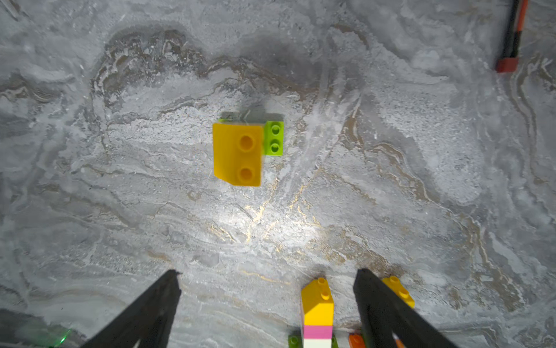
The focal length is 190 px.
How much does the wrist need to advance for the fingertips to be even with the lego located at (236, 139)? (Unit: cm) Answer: 3.6
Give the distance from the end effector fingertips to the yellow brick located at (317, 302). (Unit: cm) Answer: 15.3
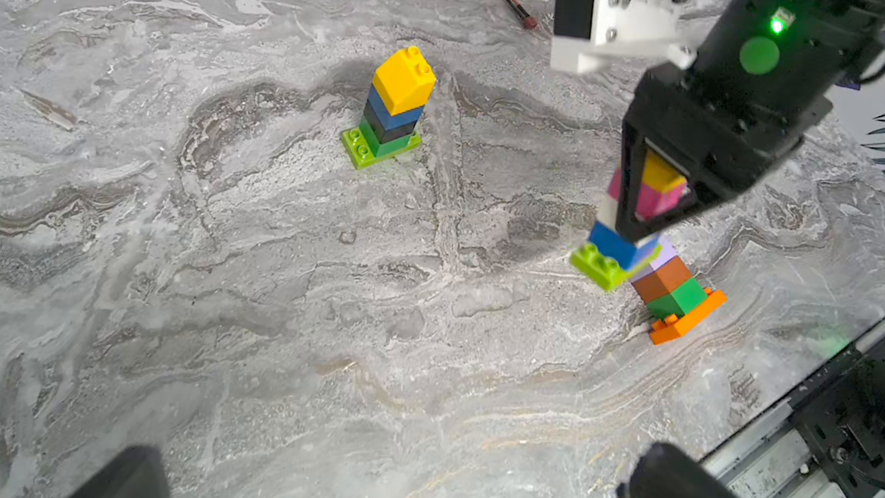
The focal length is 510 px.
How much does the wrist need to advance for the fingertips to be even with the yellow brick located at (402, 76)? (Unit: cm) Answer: 30.1
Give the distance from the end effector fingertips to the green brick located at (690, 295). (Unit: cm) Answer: 39.3
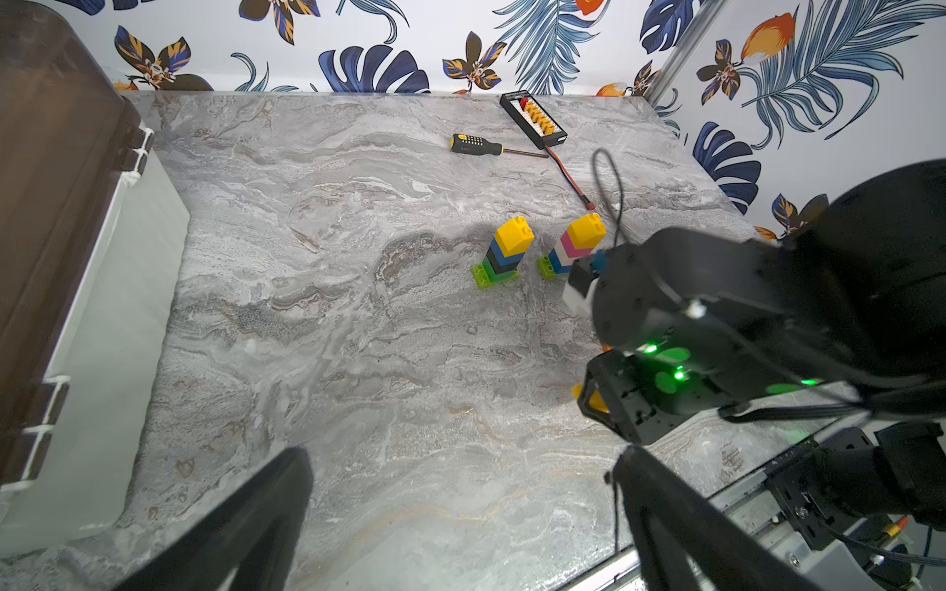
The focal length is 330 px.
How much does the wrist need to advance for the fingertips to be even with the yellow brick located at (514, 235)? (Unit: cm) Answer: 31.2
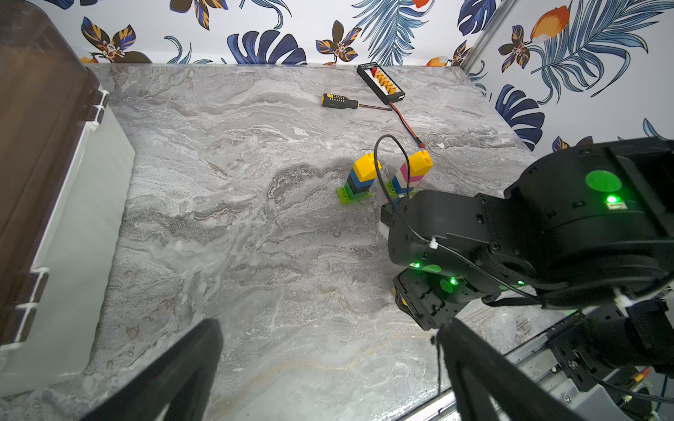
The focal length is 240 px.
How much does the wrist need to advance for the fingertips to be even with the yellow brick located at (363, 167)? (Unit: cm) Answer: 31.2
